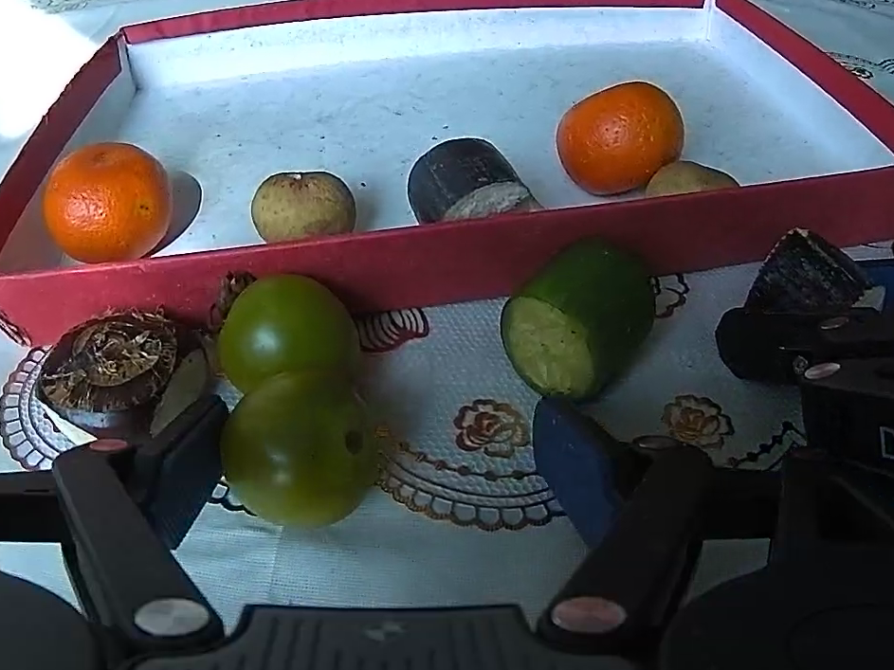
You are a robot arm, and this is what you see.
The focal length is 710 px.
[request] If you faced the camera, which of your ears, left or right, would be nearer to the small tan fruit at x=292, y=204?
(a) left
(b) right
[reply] b
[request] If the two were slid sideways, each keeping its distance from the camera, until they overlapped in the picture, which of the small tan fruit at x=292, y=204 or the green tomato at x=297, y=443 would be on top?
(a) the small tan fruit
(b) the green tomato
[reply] b
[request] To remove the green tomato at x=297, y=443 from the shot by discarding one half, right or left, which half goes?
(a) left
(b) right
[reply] a
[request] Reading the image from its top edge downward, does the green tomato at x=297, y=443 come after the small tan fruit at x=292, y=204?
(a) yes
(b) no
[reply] a
